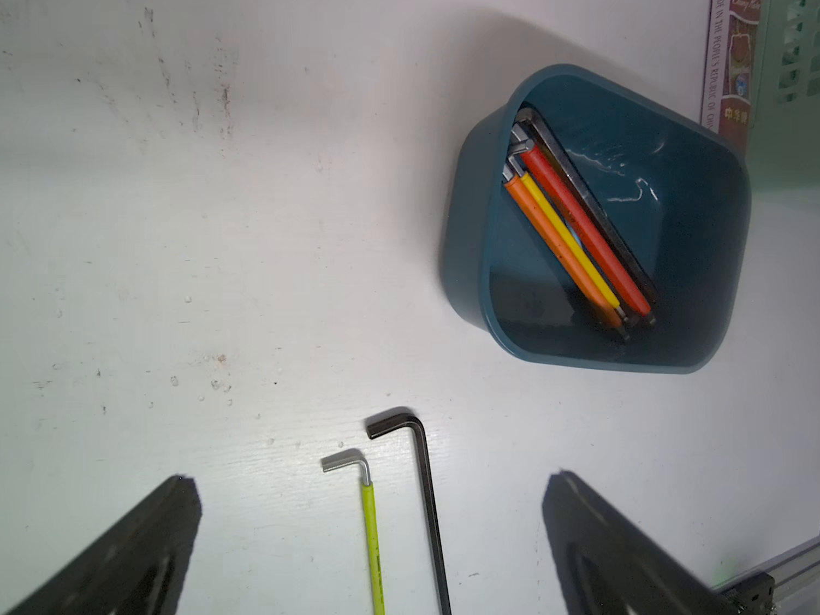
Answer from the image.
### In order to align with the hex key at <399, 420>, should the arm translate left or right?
Right

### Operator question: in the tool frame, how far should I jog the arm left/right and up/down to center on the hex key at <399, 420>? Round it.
2 centimeters to the right, 11 centimeters down

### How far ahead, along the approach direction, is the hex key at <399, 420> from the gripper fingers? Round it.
13 centimeters

